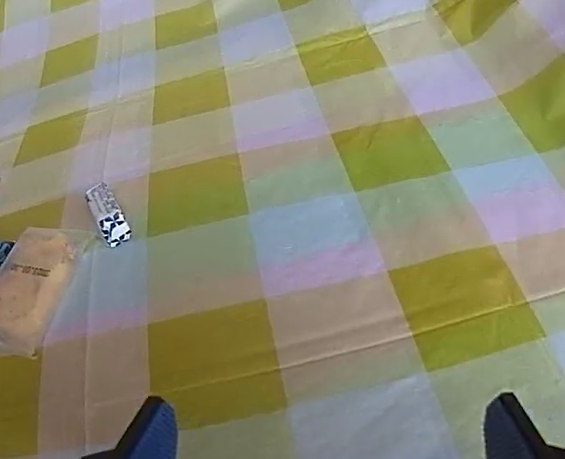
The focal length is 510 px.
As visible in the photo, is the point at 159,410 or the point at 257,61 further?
the point at 257,61

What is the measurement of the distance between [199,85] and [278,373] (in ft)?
0.809

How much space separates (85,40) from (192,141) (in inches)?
8.60

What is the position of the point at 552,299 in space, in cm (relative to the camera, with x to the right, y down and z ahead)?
(12.1, 3.0, 20.7)

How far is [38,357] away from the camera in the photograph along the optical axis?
8.79 inches

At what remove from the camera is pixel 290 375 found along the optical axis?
202 mm

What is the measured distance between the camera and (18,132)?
1.244 ft

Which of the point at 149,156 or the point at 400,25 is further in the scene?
the point at 400,25

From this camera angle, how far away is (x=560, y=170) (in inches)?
10.29

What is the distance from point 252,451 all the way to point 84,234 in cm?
16.2

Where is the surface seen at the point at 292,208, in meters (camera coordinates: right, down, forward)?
(0.005, -0.011, 0.269)

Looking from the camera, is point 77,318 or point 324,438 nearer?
point 324,438

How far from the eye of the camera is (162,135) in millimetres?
336

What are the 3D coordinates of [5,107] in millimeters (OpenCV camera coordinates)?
(-253, -114, 409)

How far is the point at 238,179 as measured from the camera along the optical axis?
291mm

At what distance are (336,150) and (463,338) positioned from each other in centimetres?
14.1

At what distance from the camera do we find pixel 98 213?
258 mm

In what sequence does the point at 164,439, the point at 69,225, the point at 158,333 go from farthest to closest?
the point at 69,225 > the point at 158,333 > the point at 164,439

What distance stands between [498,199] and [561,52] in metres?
0.122

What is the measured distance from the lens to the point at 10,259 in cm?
24.7

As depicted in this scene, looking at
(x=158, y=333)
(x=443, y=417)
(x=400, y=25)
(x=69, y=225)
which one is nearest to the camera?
(x=443, y=417)

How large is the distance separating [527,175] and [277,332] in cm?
16.4

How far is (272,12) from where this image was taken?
415 mm
